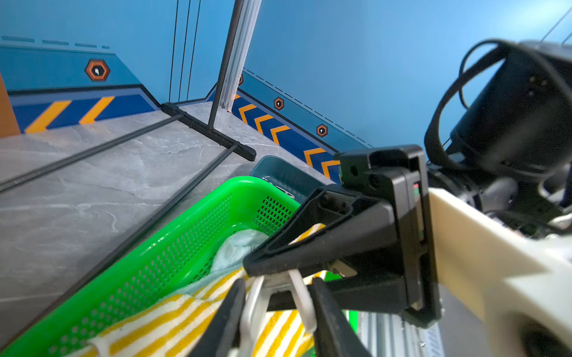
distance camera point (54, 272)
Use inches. Looks like 9.9 inches.
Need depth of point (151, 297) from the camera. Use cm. Somewhere near 25.3 centimeters.
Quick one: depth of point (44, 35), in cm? It's 33.3 centimeters away.
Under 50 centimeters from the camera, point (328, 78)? No.
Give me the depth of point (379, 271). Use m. About 0.114 meters.
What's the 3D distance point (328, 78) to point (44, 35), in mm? Roughly 671 millimeters in a straight line.
